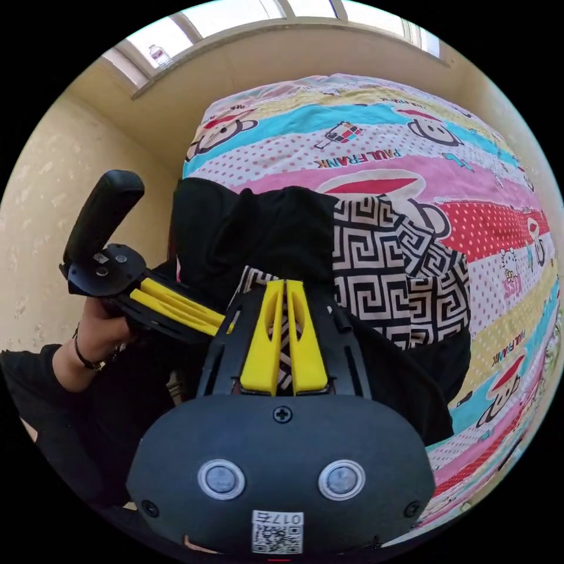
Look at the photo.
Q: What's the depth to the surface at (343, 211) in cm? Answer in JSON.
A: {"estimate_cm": 17.4}
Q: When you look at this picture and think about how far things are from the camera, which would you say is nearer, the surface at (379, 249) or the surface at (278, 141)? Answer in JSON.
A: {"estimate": "surface at (379, 249)"}
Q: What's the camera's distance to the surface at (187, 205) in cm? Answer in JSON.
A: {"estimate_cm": 23.3}
